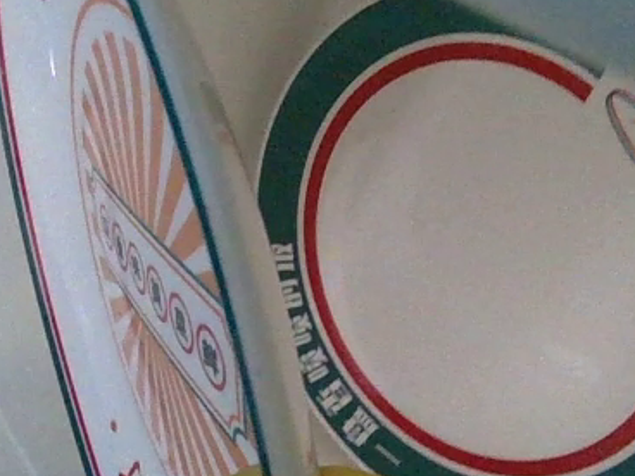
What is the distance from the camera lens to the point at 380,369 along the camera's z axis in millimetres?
260

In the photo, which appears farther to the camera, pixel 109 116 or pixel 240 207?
pixel 109 116

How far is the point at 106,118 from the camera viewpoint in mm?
140

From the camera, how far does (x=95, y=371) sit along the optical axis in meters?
0.194

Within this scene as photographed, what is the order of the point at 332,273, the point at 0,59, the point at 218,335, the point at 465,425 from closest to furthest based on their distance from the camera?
1. the point at 218,335
2. the point at 0,59
3. the point at 465,425
4. the point at 332,273

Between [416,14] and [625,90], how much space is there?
0.229 ft

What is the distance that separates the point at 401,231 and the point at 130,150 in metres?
0.127

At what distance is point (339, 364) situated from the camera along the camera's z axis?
271 millimetres

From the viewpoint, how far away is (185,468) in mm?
157

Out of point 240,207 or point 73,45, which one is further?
point 73,45

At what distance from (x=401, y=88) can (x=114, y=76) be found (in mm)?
121

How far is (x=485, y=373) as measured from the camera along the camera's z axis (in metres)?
0.228

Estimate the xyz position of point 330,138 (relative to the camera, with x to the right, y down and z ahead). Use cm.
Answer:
(0.5, -3.7, 25.3)

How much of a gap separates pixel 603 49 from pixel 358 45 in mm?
83

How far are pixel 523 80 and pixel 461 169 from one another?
0.113ft

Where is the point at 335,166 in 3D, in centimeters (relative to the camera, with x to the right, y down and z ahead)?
(0.7, -2.7, 25.5)

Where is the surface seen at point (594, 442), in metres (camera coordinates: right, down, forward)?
(0.084, 0.062, 0.205)

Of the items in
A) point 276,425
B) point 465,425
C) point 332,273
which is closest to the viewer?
point 276,425

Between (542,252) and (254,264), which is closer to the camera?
(254,264)

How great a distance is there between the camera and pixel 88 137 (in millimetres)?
152

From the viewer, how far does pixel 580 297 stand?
19.9cm

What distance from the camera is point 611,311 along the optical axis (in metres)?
0.193

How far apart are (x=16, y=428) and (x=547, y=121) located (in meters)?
0.188
